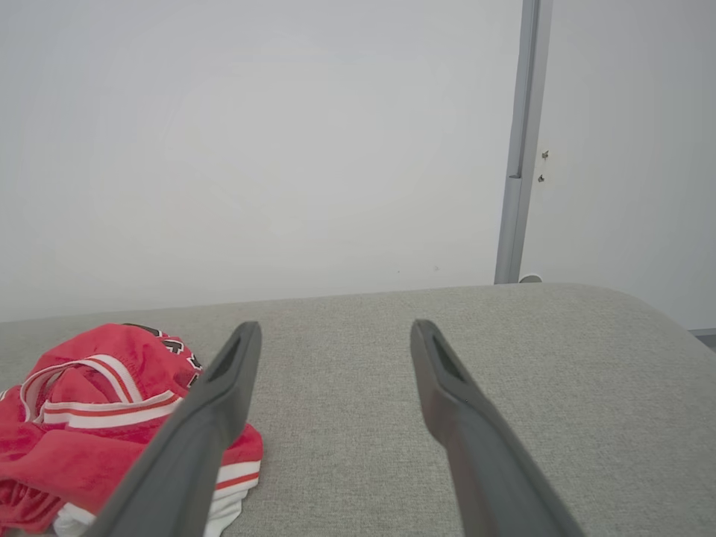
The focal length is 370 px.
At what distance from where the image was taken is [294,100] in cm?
55.0

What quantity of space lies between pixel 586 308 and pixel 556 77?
399mm

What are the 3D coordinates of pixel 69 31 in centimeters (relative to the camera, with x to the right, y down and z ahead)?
(-41.1, -34.0, 48.4)

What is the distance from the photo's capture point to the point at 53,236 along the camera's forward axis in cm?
59.8

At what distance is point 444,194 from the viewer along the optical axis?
2.052 feet

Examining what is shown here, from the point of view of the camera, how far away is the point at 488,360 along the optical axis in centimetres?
36.1

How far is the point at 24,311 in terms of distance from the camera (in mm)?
651

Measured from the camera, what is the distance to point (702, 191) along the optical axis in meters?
0.722

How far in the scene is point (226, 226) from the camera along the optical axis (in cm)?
61.6

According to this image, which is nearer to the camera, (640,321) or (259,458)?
(259,458)

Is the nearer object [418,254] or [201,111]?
[201,111]

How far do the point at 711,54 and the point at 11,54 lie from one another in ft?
3.616

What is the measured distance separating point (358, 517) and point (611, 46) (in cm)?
75.5

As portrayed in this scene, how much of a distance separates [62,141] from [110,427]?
0.532 m

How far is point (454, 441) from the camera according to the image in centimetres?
7.8

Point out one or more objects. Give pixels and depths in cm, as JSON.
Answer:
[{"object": "post", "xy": [518, 149], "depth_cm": 66.3}, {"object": "garment", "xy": [75, 426], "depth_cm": 23.1}]

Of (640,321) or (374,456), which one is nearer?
(374,456)

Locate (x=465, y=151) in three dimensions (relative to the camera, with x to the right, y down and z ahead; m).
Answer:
(0.170, -0.186, 0.602)
